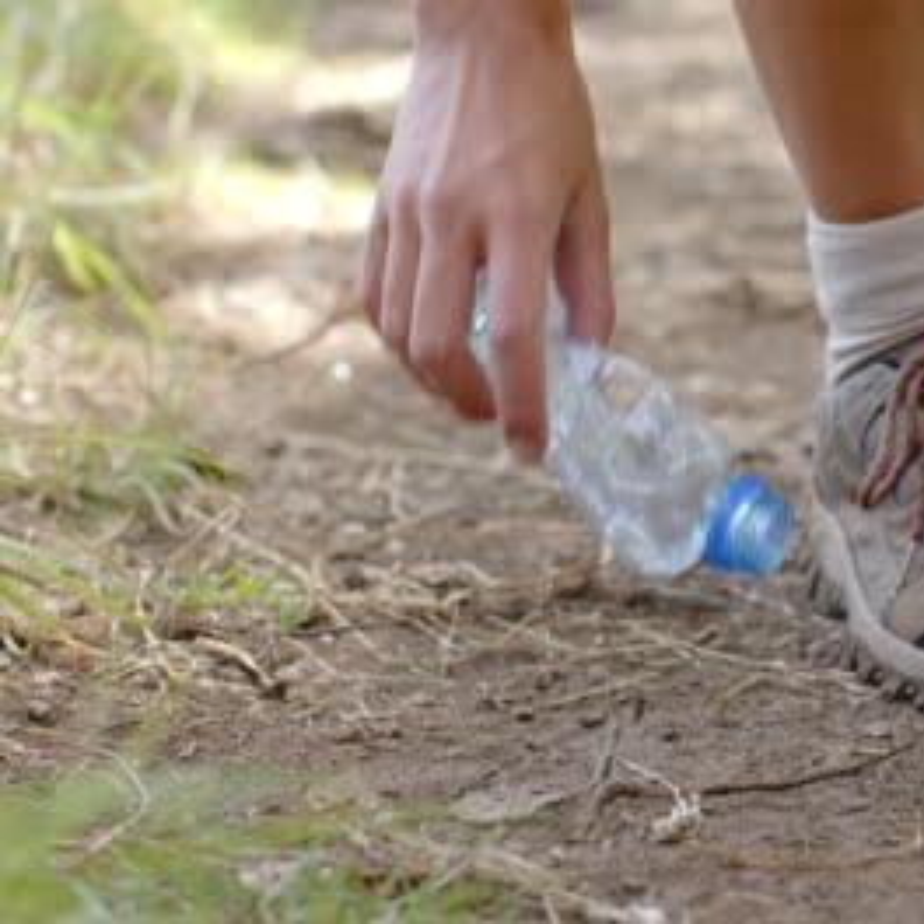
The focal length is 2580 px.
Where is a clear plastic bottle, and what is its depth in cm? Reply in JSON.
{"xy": [649, 463], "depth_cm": 96.9}
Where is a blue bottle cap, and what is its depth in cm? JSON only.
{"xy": [750, 530], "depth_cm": 88.4}
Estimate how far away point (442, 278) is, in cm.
72.8
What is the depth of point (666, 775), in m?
0.764
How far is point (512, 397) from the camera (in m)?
0.728
